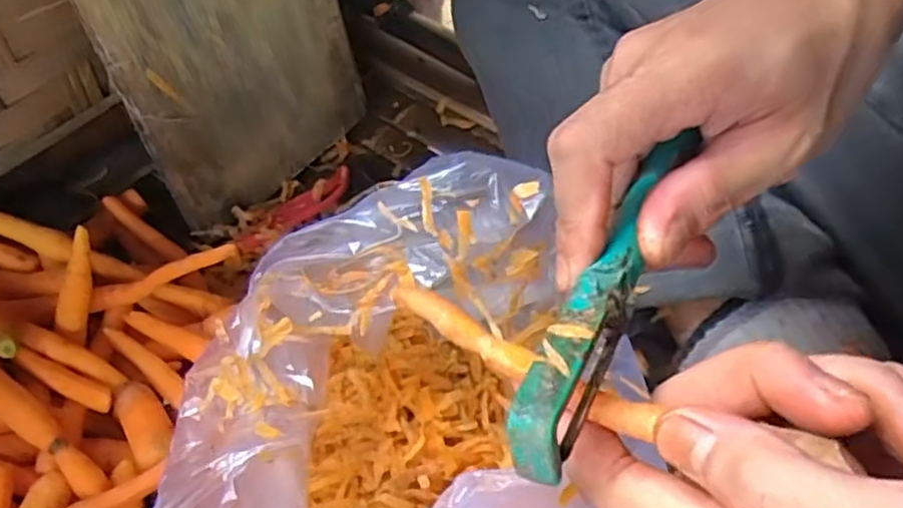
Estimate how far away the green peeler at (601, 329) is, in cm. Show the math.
Edges: (684, 129), (534, 482)
Physical span ≈ 10.9 cm
Span in pixels = sqrt((684 - 534)^2 + (482 - 129)^2) = 384 px
Focal length ≈ 710 px
Depth = focal length * physical span / span in pixels = 710 * 10.9 / 384 = 20.2 cm
